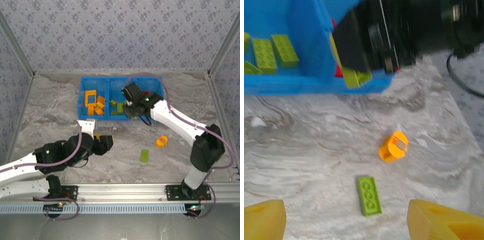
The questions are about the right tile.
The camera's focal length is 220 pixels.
The left-right offset of the flat green brick at (368, 195) with respect to the end effector is 3.9 centimeters to the right.
The forward offset of the flat green brick at (368, 195) from the gripper's fingertips along the gripper's pointing direction is 21.5 centimeters.
